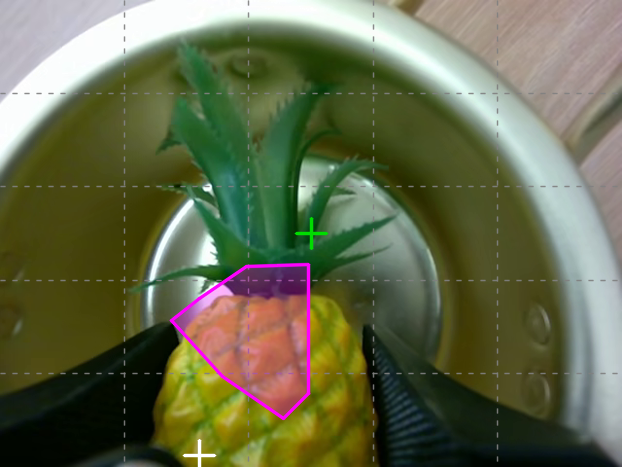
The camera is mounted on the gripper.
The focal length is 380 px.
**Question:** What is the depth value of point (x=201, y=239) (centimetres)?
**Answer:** It's roughly 16.0 centimetres from the lens.

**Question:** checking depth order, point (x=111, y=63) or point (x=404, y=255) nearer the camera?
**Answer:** Should be point (x=111, y=63).

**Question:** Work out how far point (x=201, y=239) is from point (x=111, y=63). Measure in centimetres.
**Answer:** Around 7.8 centimetres.

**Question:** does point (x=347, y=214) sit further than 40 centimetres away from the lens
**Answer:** nope

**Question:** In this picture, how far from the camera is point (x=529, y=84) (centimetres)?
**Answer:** Estimated at 14.6 centimetres.

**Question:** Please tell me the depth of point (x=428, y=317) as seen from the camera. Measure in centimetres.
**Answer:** 14.6 centimetres, roughly.

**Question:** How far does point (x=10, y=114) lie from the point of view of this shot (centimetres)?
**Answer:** It's about 10.1 centimetres away.

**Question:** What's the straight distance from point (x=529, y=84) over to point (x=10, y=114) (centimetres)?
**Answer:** roughly 17.5 centimetres

